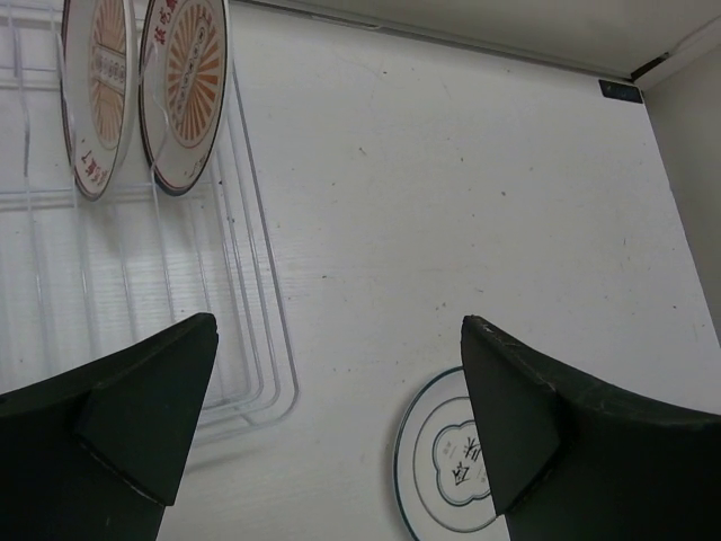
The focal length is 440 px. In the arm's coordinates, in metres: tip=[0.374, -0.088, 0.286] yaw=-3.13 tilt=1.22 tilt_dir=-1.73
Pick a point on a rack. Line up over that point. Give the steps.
Rack: pixel (98, 275)
Where the gripper would land: (214, 377)
Gap right in the image ≈ -0.103 m
Gap up in the image ≈ 0.080 m
Image right, in the arm's axes = (cos(yaw), sin(yaw)) = (cos(-3.13), sin(-3.13)) = (-1.000, -0.012)
Image up, in the arm's axes = (-sin(yaw), cos(yaw)) = (0.012, -1.000)
Move = gap right * image right + gap up * image up = -0.103 * (-1.000, -0.012) + 0.080 * (0.012, -1.000) = (0.104, -0.079) m
Target = tip + move = (0.374, -0.088) + (0.104, -0.079) = (0.478, -0.167) m
Distance to move = sqrt(0.104^2 + (-0.079)^2) = 0.131 m
Already lined up (within 0.02 m)? 0.131 >= 0.02, so no
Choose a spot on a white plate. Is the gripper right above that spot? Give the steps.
White plate: pixel (98, 27)
Where the gripper would land: (214, 377)
Gap right in the image ≈ -0.119 m
Gap up in the image ≈ 0.235 m
Image right, in the arm's axes = (cos(yaw), sin(yaw)) = (cos(-3.13), sin(-3.13)) = (-1.000, -0.012)
Image up, in the arm's axes = (-sin(yaw), cos(yaw)) = (0.012, -1.000)
Move = gap right * image right + gap up * image up = -0.119 * (-1.000, -0.012) + 0.235 * (0.012, -1.000) = (0.122, -0.234) m
Target = tip + move = (0.374, -0.088) + (0.122, -0.234) = (0.496, -0.322) m
Distance to move = sqrt(0.122^2 + (-0.234)^2) = 0.264 m
Lined up (within 0.02 m)? 0.264 >= 0.02, so no
